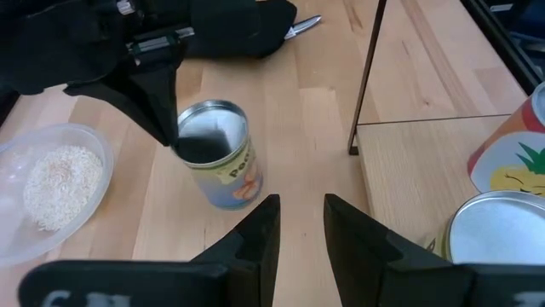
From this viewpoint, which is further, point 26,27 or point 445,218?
point 445,218

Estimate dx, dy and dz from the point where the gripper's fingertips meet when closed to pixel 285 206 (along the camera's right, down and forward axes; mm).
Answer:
(1, 34, 182)

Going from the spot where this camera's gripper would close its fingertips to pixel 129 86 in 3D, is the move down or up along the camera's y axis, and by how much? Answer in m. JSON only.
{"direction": "up", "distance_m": 0.068}

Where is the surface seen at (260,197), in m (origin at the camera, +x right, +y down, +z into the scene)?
(-0.016, 0.044, 0.299)

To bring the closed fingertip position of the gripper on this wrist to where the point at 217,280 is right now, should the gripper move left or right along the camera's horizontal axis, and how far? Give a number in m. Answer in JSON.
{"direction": "left", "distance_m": 0.017}

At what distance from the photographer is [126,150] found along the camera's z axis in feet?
1.146

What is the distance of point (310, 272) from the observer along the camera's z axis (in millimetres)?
255

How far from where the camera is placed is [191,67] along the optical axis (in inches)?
16.60

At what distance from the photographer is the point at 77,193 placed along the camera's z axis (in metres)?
0.307

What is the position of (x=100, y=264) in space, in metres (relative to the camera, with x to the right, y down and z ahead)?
(-0.022, 0.014, 0.035)

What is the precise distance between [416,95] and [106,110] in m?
0.426

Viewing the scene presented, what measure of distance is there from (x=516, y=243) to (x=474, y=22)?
1.430 feet

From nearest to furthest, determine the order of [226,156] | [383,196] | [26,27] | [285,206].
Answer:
[26,27] → [226,156] → [383,196] → [285,206]

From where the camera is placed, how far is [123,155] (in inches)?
13.59

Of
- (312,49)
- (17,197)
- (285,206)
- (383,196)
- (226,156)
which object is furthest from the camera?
(312,49)

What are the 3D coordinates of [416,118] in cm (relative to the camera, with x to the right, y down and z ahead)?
(17.4, -4.7, 33.6)

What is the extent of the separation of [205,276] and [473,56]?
18.75 inches

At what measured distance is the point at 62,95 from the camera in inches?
16.30

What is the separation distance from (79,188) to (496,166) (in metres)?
0.407

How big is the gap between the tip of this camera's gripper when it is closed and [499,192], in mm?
104

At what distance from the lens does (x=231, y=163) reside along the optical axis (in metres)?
0.226

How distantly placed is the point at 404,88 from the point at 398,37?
0.356 feet

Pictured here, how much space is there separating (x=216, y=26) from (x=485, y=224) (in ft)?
0.564

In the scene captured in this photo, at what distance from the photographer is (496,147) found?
20.8 cm

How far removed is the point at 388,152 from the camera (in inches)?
10.35

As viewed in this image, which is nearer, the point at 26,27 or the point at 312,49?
the point at 26,27

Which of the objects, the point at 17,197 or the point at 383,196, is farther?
the point at 17,197
